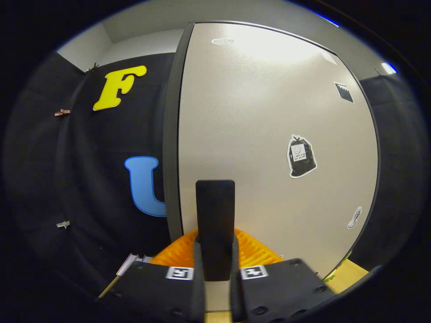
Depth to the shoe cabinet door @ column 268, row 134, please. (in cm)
About 14.8 cm.
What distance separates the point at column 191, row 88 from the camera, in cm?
About 14.5 cm.
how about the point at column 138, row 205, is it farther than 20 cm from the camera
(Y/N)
Y.
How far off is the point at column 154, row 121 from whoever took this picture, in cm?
About 57.7 cm.
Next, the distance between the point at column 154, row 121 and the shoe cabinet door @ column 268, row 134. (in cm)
About 55.9 cm.
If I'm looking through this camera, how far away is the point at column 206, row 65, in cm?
About 14.6 cm.
